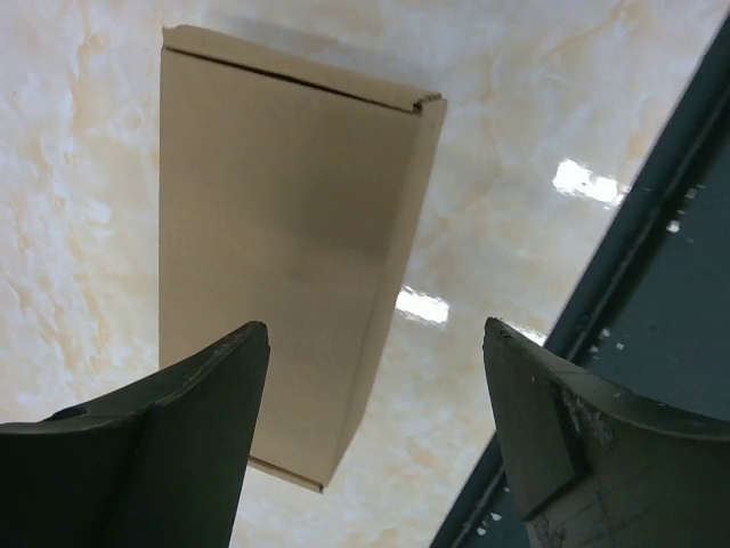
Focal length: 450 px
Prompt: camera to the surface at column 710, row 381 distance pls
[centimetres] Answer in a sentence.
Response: Seen from the camera, the surface at column 710, row 381 lies at a depth of 19.4 cm.

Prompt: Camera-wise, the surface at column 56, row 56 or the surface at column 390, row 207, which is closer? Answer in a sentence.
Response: Out of the surface at column 56, row 56 and the surface at column 390, row 207, closest to the camera is the surface at column 390, row 207.

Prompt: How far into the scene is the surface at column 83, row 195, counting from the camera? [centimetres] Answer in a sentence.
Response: Looking through the camera, the surface at column 83, row 195 is about 24.5 cm away.

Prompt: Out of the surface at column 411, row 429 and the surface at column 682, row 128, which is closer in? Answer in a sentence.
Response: The surface at column 411, row 429 and the surface at column 682, row 128 differ in depth, and the closer of them is the surface at column 682, row 128.

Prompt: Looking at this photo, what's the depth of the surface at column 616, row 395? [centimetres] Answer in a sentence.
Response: The distance between the lens and the surface at column 616, row 395 is 8.5 cm.

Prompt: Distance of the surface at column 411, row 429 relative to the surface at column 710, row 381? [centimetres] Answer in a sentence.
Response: Between the surface at column 710, row 381 and the surface at column 411, row 429, the distance is 14.5 cm.

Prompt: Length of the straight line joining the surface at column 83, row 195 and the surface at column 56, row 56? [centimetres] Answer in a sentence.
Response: The surface at column 83, row 195 and the surface at column 56, row 56 sit about 7.0 cm from each other.

